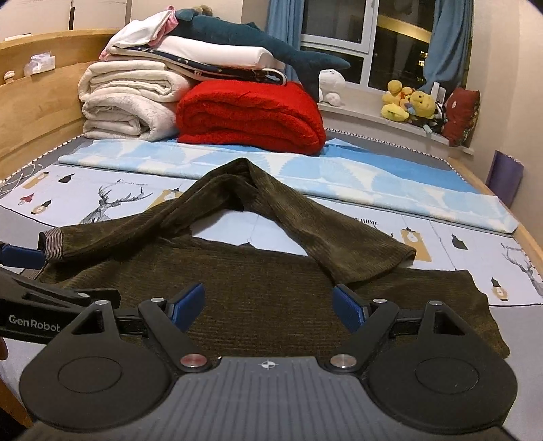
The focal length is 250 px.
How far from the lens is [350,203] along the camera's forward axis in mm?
669

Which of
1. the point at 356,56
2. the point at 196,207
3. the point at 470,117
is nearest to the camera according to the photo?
the point at 196,207

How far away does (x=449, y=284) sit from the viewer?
16.66 inches

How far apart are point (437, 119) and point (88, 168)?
179.8 cm

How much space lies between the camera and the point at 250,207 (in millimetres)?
588

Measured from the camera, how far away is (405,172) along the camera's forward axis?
93.0 cm

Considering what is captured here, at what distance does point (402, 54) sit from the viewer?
1579 millimetres

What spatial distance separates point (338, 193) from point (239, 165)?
0.28 metres

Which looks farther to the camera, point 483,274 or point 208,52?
point 208,52

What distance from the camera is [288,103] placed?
0.81 metres

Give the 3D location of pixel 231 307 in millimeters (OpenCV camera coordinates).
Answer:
(-56, 117, 359)

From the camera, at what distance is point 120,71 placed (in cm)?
83.8

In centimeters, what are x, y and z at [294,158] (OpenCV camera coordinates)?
(8.5, -24.2, 86.0)

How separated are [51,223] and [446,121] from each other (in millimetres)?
1902

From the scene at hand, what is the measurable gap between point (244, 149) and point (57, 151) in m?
0.90

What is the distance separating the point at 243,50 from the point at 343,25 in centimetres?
147.1

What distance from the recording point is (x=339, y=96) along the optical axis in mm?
1279

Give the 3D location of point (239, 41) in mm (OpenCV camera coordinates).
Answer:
(-128, -794, 869)

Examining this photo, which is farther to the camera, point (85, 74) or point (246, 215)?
point (85, 74)

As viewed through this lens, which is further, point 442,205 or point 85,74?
point 85,74

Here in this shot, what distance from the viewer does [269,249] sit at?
1.601 ft

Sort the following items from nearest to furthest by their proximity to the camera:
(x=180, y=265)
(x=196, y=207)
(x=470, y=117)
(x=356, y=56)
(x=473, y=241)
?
1. (x=180, y=265)
2. (x=196, y=207)
3. (x=473, y=241)
4. (x=470, y=117)
5. (x=356, y=56)

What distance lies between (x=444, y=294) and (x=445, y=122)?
1.34 m
